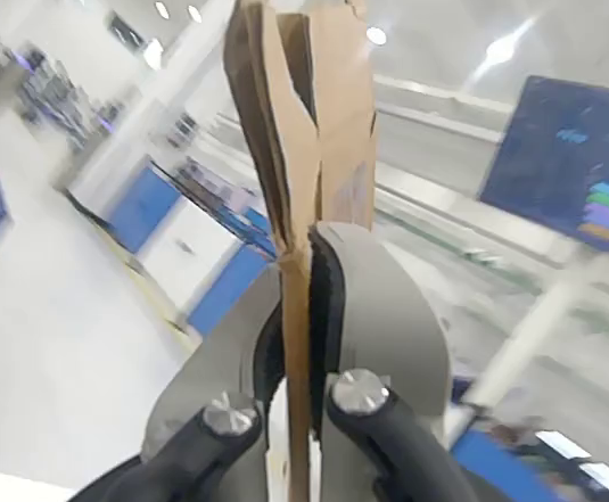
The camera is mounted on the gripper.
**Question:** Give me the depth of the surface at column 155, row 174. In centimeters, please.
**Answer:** 625.9 centimeters

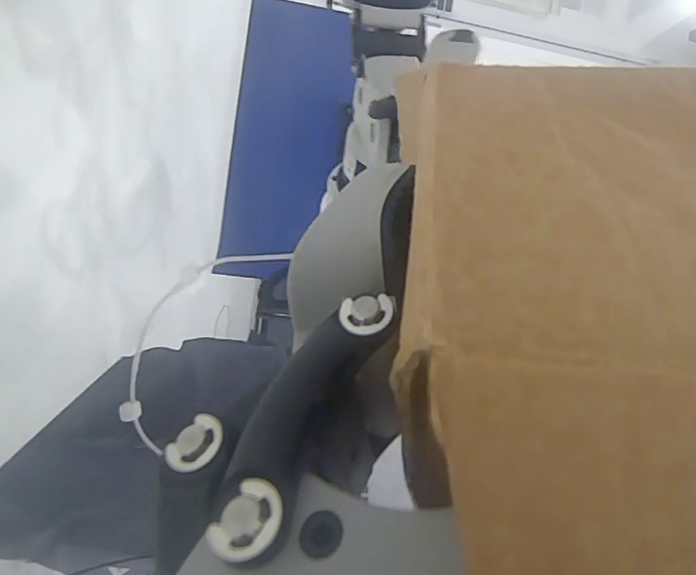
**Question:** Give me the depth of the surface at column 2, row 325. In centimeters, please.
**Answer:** 24.2 centimeters

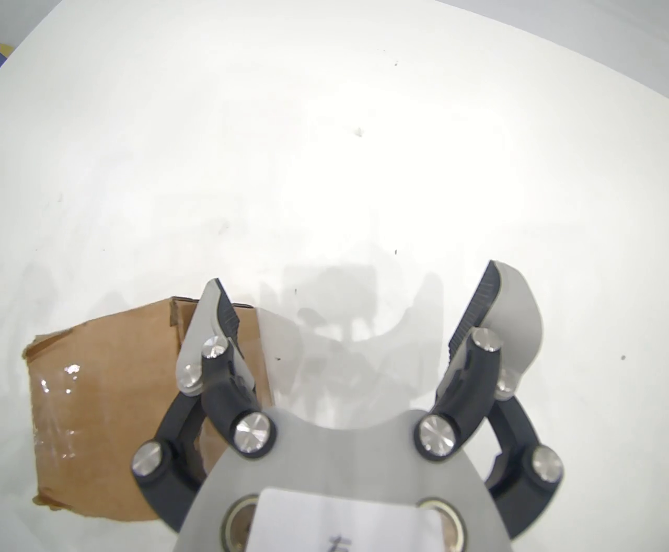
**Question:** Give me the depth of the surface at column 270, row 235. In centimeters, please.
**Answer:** 19.3 centimeters

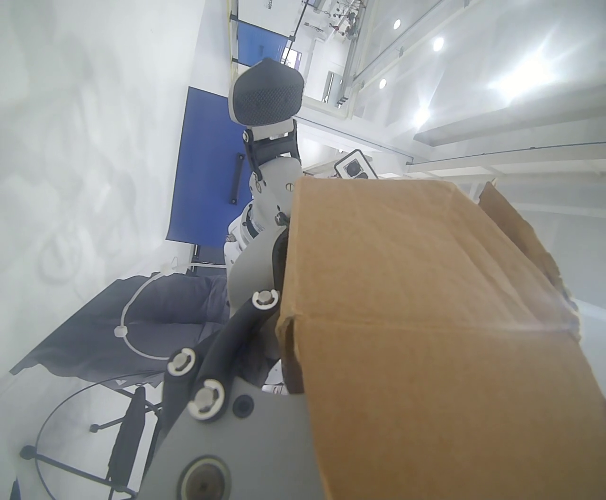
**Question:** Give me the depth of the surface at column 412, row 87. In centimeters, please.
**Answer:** 545.9 centimeters

